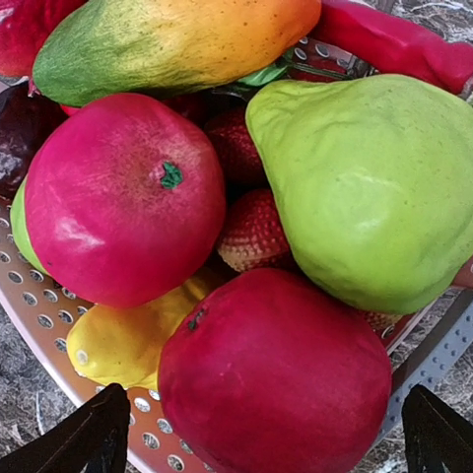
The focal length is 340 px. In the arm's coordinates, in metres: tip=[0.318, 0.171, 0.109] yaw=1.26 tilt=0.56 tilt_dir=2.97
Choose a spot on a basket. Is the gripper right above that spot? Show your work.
Basket: pixel (41, 307)
Where the gripper would land: (266, 408)
Error right in the image ≈ -0.113 m
Error up in the image ≈ 0.022 m
Image right, in the arm's axes = (cos(yaw), sin(yaw)) = (cos(1.26), sin(1.26)) = (0.306, 0.952)
Image up, in the arm's axes = (-sin(yaw), cos(yaw)) = (-0.952, 0.306)
Move = error right * image right + error up * image up = -0.113 * (0.306, 0.952) + 0.022 * (-0.952, 0.306) = (-0.056, -0.101) m
Goal = tip + move = (0.318, 0.171) + (-0.056, -0.101) = (0.262, 0.070) m
Length of the move = sqrt((-0.056)^2 + (-0.101)^2) = 0.115 m
Lined up (within 0.02 m)? 0.115 >= 0.02, so no
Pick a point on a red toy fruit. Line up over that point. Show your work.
Red toy fruit: pixel (276, 374)
Where the gripper would land: (266, 408)
Error right in the image ≈ 0.004 m
Error up in the image ≈ 0.016 m
Image right, in the arm's axes = (cos(yaw), sin(yaw)) = (cos(1.26), sin(1.26)) = (0.306, 0.952)
Image up, in the arm's axes = (-sin(yaw), cos(yaw)) = (-0.952, 0.306)
Move = error right * image right + error up * image up = 0.004 * (0.306, 0.952) + 0.016 * (-0.952, 0.306) = (-0.014, 0.009) m
Goal = tip + move = (0.318, 0.171) + (-0.014, 0.009) = (0.304, 0.180) m
Length of the move = sqrt((-0.014)^2 + 0.009^2) = 0.017 m
Lined up already (within 0.02 m)? 0.017 < 0.02, so yes
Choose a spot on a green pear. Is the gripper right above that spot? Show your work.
Green pear: pixel (383, 165)
Where the gripper would land: (266, 408)
Error right in the image ≈ 0.028 m
Error up in the image ≈ 0.065 m
Image right, in the arm's axes = (cos(yaw), sin(yaw)) = (cos(1.26), sin(1.26)) = (0.306, 0.952)
Image up, in the arm's axes = (-sin(yaw), cos(yaw)) = (-0.952, 0.306)
Move = error right * image right + error up * image up = 0.028 * (0.306, 0.952) + 0.065 * (-0.952, 0.306) = (-0.053, 0.047) m
Goal = tip + move = (0.318, 0.171) + (-0.053, 0.047) = (0.265, 0.218) m
Length of the move = sqrt((-0.053)^2 + 0.047^2) = 0.071 m
Lined up (within 0.02 m)? 0.071 >= 0.02, so no
